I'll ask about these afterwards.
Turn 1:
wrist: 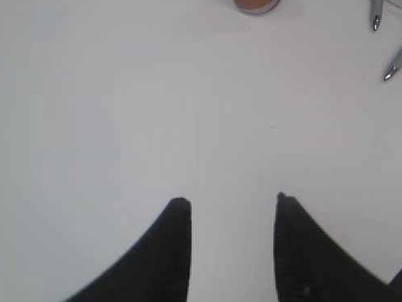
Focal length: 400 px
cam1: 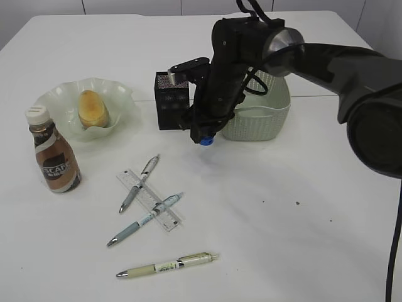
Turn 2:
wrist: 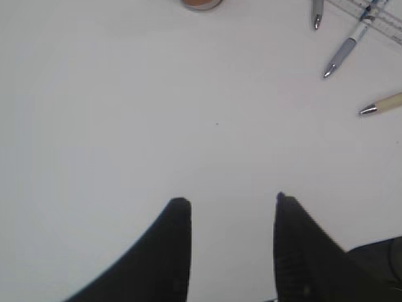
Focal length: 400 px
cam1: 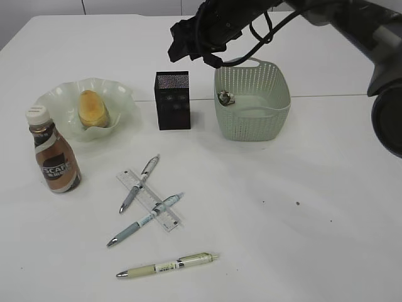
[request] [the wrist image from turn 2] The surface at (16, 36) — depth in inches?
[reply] 17.0 in.
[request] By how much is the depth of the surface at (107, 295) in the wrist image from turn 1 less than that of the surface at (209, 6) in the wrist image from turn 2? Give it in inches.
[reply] 14.2 in.
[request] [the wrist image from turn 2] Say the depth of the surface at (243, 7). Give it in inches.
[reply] 17.4 in.
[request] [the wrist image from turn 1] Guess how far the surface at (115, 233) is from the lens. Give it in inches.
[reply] 14.9 in.
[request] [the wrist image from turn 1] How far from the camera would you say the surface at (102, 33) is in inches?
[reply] 17.9 in.
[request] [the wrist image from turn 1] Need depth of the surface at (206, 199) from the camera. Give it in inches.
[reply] 14.9 in.
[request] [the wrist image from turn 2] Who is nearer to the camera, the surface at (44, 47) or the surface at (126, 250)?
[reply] The surface at (126, 250).
